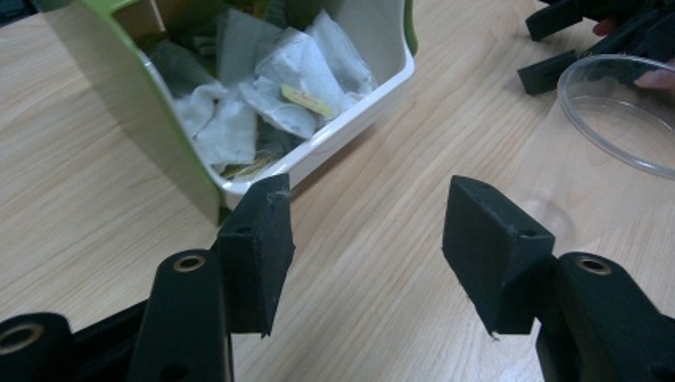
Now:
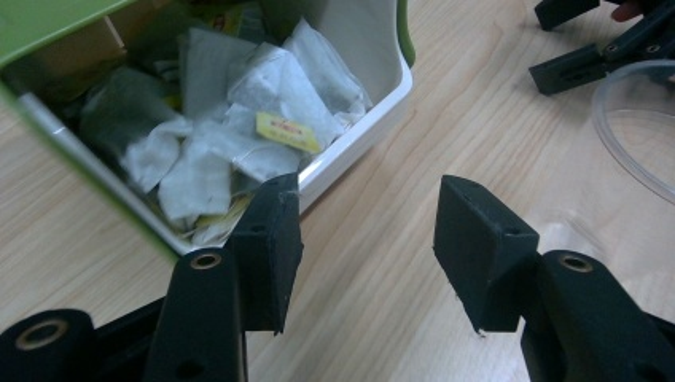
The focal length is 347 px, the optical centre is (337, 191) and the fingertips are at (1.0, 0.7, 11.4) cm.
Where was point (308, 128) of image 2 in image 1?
[322, 101]
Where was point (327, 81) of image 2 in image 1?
[341, 64]
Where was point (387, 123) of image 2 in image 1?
[390, 101]
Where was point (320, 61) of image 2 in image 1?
[336, 46]
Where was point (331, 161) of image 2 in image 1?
[342, 125]
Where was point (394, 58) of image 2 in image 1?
[399, 47]
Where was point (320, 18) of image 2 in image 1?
[338, 11]
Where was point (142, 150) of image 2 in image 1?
[186, 104]
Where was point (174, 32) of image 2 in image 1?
[211, 13]
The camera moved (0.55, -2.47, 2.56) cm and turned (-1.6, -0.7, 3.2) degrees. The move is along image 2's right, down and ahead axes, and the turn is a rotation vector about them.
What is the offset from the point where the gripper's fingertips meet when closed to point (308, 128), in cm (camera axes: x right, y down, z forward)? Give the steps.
In image 1: (322, 101)
Lens distortion: small
Without the rotation = (322, 101) rotated by (1.6, 0.7, -3.2) degrees = (321, 92)
Parallax in y = 92 − 128 = -36 px
Pixels from centre = 92 − 191 = -99 px
Depth = (focal length × move down − pixels from centre × move ahead) / parallax = (347 × (-2.47) − (-99) × 2.56) / (-36) = (-857.09 − (-253.44)) / (-36) = -603.65 / (-36) = 16.8 cm
Right of the camera = (x − centre x) × depth / focal length = (308 − 337) × 16.8 / 347 = -1.4 cm
Down from the camera = (y − centre y) × depth / focal length = (128 − 191) × 16.8 / 347 = -3.1 cm
Offset = (right, down, depth) − fingertips = (-1.4, -3.1, 16.8) − (1.0, 0.7, 11.4) = (-2.4, -3.8, 5.4) cm
Is that point where the fingertips would close? no
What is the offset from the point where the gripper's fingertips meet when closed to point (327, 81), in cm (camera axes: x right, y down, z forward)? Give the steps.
In image 1: (341, 64)
Lens distortion: small
Without the rotation = (341, 64) rotated by (1.6, 0.7, -3.2) degrees = (338, 53)
Parallax in y = 53 − 81 = -28 px
Pixels from centre = 53 − 191 = -138 px
Depth = (focal length × move down − pixels from centre × move ahead) / parallax = (347 × (-2.47) − (-138) × 2.56) / (-28) = (-857.09 − (-353.28)) / (-28) = -503.81 / (-28) = 18.0 cm
Right of the camera = (x − centre x) × depth / focal length = (327 − 337) × 18.0 / 347 = -0.5 cm
Down from the camera = (y − centre y) × depth / focal length = (81 − 191) × 18.0 / 347 = -5.7 cm
Offset = (right, down, depth) − fingertips = (-0.5, -5.7, 18.0) − (1.0, 0.7, 11.4) = (-1.5, -6.4, 6.6) cm
Is that point where the fingertips would close? no
